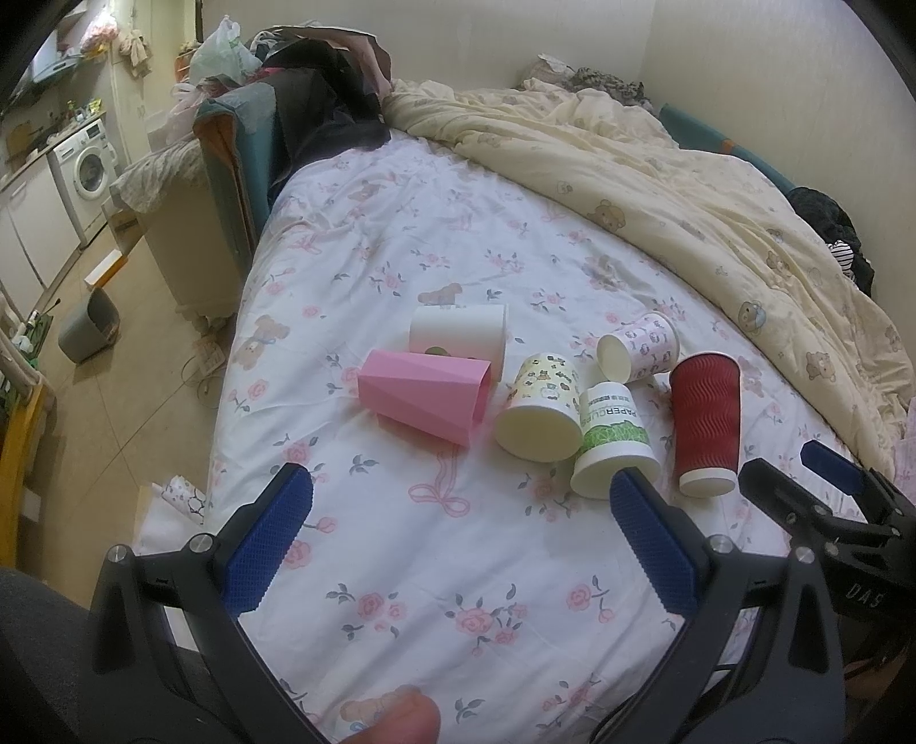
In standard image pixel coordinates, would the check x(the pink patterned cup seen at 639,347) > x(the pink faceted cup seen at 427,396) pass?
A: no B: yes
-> B
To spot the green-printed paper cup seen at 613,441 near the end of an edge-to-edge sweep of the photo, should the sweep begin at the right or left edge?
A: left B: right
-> A
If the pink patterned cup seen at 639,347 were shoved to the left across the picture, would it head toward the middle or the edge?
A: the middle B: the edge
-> A
